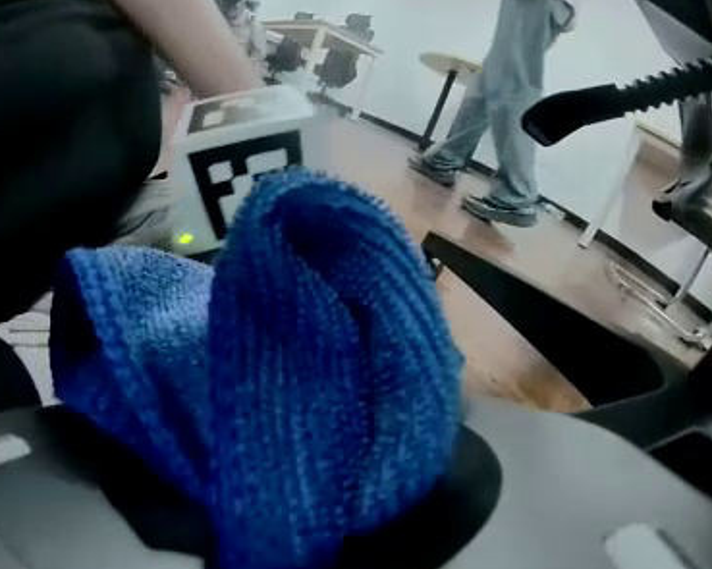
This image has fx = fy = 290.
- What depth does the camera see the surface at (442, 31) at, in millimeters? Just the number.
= 2108
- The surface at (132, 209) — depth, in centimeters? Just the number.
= 17.6
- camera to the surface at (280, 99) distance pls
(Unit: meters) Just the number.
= 0.112
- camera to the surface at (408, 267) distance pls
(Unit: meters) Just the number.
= 0.067
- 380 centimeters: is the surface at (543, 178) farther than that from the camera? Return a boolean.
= false
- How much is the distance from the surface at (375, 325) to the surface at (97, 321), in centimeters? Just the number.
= 6.3
